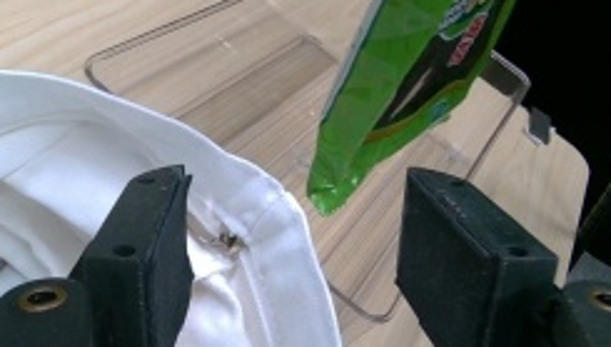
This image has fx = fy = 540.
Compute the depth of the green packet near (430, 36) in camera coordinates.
Around 15.3 cm
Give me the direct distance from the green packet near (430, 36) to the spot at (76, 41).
Around 25.5 cm
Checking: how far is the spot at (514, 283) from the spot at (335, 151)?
Around 9.5 cm
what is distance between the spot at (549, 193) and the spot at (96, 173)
Around 38.0 cm
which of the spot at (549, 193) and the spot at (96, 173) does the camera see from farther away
The spot at (549, 193)
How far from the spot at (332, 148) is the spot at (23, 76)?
Around 9.5 cm
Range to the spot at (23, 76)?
Around 15.5 cm
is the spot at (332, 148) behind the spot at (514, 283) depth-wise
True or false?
True
